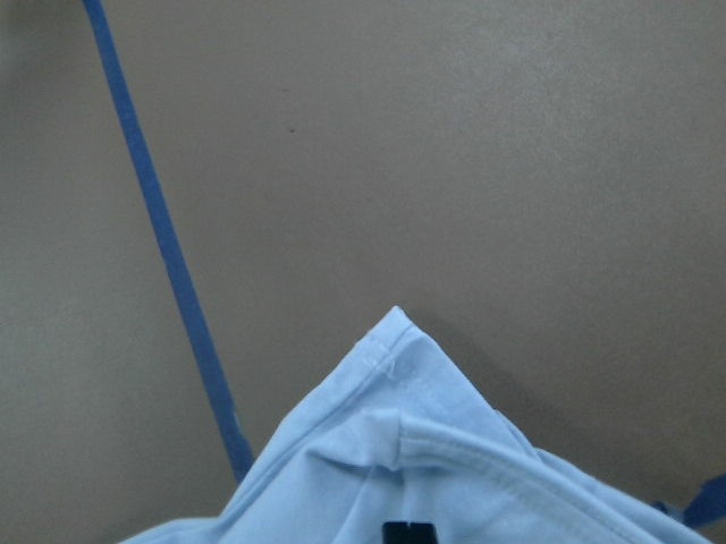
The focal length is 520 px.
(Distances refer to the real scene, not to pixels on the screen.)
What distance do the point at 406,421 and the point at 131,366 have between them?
0.132 m

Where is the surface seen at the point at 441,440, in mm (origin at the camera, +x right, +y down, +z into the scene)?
(24, 52, 161)

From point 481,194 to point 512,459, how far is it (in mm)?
92

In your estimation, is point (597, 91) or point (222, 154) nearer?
point (597, 91)

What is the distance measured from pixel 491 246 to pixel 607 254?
0.038 meters

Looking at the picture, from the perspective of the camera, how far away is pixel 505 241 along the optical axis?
0.609 ft

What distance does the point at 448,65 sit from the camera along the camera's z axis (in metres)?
0.209

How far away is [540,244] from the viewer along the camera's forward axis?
0.182 metres

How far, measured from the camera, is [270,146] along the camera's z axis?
23.0 cm

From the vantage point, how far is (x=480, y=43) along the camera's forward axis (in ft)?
0.678

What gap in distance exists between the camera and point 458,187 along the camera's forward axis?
7.73 inches

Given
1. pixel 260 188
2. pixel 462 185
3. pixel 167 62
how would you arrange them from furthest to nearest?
pixel 167 62, pixel 260 188, pixel 462 185

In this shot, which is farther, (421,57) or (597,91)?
(421,57)

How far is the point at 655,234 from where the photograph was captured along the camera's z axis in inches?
6.69

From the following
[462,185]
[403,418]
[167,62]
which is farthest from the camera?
[167,62]

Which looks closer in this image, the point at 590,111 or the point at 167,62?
the point at 590,111

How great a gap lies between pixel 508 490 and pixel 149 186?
202 millimetres

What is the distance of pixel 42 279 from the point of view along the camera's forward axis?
0.260 meters

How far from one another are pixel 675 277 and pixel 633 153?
0.044 metres

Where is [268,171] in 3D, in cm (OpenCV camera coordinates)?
(-4.2, -4.3, 22.7)

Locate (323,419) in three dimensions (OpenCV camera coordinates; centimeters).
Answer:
(-1.4, 5.1, 18.0)

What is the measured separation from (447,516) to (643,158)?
0.133 m

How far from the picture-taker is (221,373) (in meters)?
0.214
